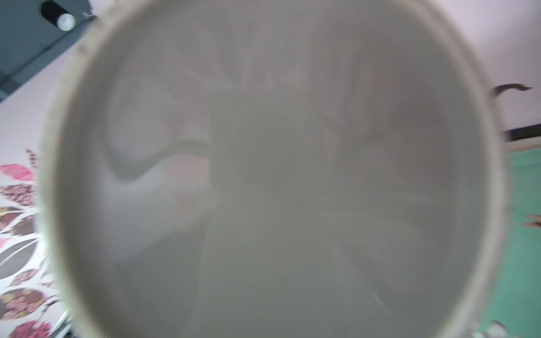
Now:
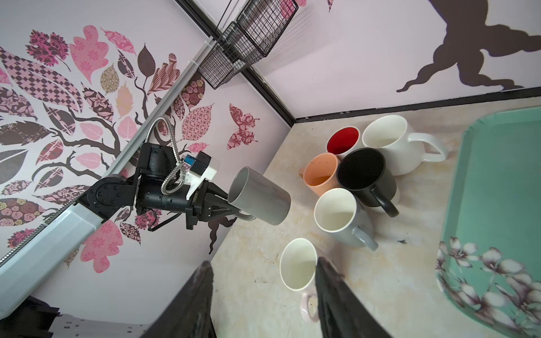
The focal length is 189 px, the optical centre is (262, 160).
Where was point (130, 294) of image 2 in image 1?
out of view
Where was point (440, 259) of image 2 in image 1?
out of view
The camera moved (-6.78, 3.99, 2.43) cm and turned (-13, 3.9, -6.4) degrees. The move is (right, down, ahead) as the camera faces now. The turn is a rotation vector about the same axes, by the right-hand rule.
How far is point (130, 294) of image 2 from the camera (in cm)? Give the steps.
Match in image 1: out of view, so can't triangulate
Depth ≈ 66.3 cm
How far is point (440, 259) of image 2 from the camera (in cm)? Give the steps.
Match in image 1: out of view, so can't triangulate
Depth ≈ 26.8 cm
